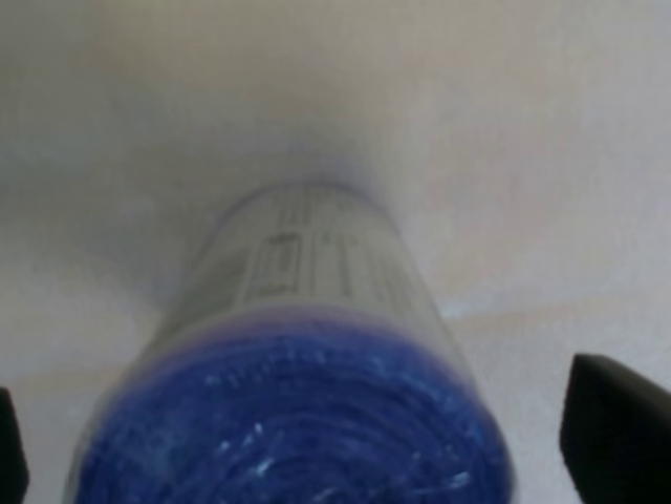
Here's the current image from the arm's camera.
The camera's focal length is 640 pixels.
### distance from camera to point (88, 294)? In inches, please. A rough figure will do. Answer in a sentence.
Point (88, 294) sits 8 inches from the camera.

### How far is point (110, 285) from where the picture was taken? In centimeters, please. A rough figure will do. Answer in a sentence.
The z-distance from the camera to point (110, 285) is 20 centimeters.

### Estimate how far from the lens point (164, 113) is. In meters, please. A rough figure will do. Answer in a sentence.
Point (164, 113) lies at roughly 0.19 meters from the camera.

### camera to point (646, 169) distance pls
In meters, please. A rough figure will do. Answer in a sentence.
The estimated depth of point (646, 169) from the camera is 0.20 meters.

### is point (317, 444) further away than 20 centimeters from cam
No

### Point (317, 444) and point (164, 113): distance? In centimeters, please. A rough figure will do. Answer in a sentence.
The distance of point (317, 444) from point (164, 113) is about 13 centimeters.

